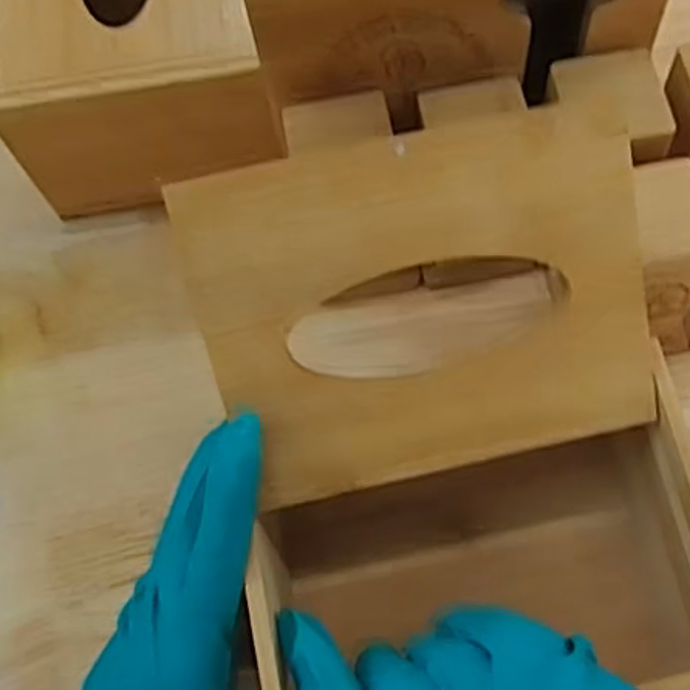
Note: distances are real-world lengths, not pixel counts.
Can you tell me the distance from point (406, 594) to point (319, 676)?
9.4 cm

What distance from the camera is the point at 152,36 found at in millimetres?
389

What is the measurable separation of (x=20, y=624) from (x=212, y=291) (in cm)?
19.3

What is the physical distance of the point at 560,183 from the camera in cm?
27.7

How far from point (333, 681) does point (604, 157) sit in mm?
188

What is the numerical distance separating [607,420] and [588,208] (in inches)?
3.00

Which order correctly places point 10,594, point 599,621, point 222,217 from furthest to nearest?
point 10,594, point 599,621, point 222,217

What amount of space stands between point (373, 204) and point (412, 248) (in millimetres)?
19

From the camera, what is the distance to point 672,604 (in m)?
0.322

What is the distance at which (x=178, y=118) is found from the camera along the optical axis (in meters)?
0.394

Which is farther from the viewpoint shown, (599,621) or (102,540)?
(102,540)

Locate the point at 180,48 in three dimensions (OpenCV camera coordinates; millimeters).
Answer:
(-70, -127, 386)

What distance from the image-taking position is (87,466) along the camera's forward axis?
39.9cm

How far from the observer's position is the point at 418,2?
0.335 metres

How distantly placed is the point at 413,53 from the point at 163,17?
0.115 metres

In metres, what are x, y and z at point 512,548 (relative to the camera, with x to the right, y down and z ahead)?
(0.071, 0.086, 0.357)

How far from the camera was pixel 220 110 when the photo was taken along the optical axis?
388 mm

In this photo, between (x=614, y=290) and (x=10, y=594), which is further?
(x=10, y=594)

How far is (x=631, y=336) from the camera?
0.964 ft

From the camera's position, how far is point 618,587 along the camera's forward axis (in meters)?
0.336

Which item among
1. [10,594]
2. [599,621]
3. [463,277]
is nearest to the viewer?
[599,621]

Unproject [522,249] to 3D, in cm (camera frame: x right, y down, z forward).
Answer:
(5.8, -3.1, 28.2)

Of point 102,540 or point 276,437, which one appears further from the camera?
point 102,540
